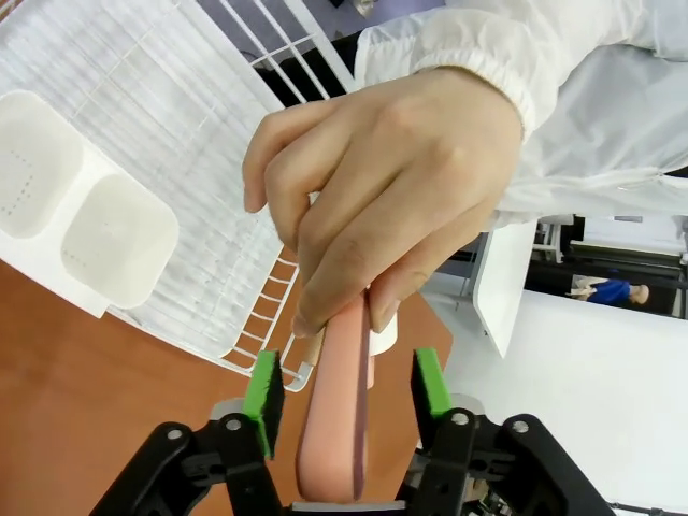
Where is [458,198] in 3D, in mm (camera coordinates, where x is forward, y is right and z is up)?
(147, 45, 26)

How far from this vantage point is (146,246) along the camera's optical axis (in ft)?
0.786

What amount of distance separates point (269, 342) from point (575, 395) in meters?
1.365

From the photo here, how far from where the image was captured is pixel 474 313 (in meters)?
1.447

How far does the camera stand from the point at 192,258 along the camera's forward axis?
41.2 centimetres

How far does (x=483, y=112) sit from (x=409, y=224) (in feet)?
0.217

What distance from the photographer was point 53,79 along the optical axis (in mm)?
257

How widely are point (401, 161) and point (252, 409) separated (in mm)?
108

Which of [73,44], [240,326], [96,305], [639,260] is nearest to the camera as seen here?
[96,305]

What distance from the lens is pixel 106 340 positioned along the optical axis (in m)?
0.338

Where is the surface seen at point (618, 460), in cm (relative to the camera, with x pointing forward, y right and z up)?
(108.8, 105.6, -75.4)

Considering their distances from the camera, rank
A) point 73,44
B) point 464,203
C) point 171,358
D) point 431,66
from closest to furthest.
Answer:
point 464,203
point 431,66
point 73,44
point 171,358

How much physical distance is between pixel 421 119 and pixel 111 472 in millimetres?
451

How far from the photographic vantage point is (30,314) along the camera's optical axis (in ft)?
0.892

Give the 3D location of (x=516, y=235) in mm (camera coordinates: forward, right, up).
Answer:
(1435, 684, 111)

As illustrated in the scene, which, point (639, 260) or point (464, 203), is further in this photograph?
point (639, 260)

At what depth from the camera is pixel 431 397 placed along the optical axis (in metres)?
0.115

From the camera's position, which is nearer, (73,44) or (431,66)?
(431,66)

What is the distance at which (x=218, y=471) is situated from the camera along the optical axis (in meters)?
0.092

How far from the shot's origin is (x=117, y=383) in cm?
34.8

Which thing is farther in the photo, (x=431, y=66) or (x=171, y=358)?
(x=171, y=358)

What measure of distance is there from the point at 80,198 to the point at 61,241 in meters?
0.028

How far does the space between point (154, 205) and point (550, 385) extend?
1.589 metres
